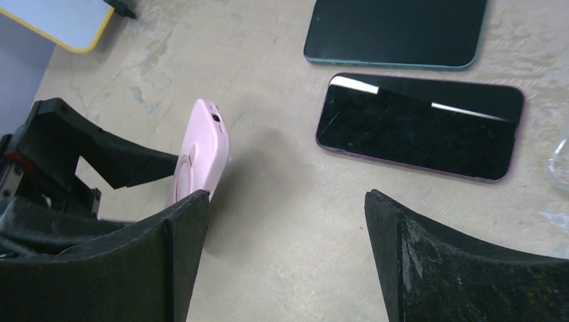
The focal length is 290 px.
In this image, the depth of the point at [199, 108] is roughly 237 mm.
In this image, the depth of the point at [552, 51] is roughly 202 mm.
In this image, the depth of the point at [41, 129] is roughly 217 mm.
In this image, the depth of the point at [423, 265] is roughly 85 mm.
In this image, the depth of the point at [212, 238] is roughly 303 mm.
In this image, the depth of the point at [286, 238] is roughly 266 mm.
